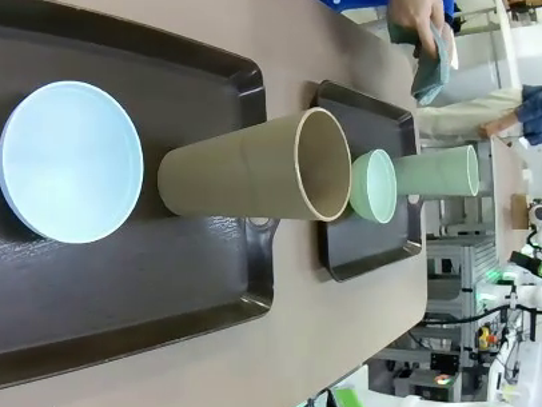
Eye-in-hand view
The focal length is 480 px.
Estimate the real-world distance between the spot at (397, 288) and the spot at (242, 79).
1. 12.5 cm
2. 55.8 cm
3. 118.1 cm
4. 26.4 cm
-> 2
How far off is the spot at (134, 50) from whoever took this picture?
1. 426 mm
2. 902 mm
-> 1
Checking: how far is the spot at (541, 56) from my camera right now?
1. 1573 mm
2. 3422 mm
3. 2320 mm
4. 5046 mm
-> 2
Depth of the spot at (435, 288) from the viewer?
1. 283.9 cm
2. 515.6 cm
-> 1
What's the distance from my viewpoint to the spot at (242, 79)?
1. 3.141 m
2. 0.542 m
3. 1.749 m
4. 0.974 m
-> 2
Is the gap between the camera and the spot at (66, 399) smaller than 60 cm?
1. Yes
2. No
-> 1
